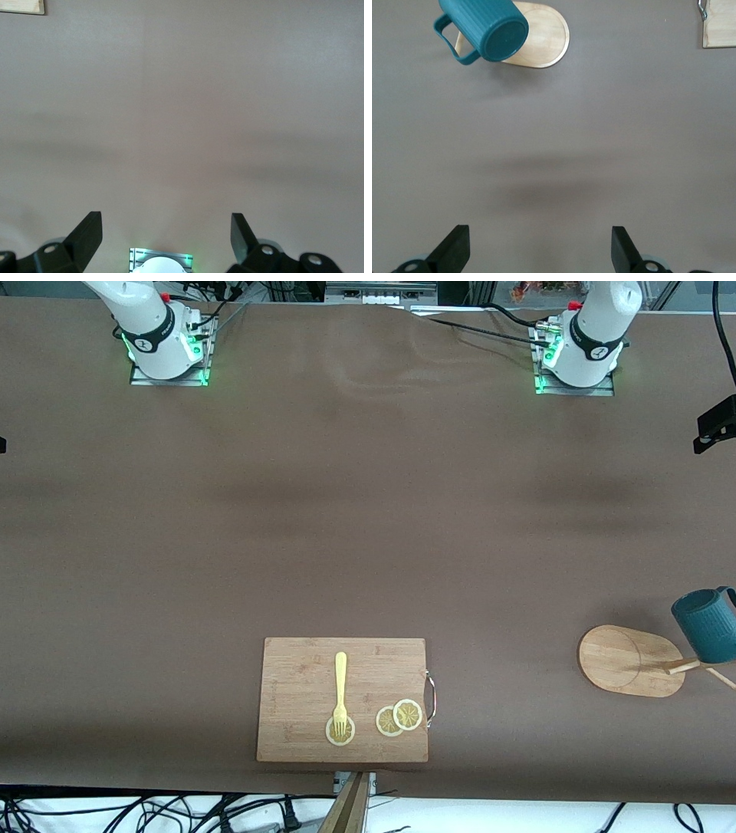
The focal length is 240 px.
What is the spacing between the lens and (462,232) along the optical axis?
0.140 m

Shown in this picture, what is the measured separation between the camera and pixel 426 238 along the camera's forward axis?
2.062 ft

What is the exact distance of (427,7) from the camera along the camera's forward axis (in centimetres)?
54.5

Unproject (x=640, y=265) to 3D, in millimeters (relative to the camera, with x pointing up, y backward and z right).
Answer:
(-59, -107, 39)

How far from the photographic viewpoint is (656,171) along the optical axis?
2.006ft

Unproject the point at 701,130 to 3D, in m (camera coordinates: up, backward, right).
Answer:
(0.016, -0.597, 0.372)

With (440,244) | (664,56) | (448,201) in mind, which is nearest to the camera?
(440,244)

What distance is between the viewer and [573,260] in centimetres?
64.6

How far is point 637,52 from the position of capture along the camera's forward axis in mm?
566

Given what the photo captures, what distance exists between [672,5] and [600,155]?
38.8cm

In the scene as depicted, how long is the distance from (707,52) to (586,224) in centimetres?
51.9

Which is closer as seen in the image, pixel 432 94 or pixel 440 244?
pixel 440 244

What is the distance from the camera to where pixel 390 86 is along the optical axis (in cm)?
56.9

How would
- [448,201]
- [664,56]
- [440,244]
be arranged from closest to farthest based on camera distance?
[440,244] < [664,56] < [448,201]

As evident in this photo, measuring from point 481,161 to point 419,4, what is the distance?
1.256 ft

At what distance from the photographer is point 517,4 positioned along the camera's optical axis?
0.542m

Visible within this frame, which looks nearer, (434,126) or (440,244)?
(440,244)

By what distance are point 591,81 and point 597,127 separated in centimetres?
11.0

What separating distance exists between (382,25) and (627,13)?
559mm

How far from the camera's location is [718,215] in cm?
63.3

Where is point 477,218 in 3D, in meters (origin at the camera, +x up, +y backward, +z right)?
(-0.214, -0.623, -0.197)

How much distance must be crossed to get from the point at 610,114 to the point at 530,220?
34.2 centimetres
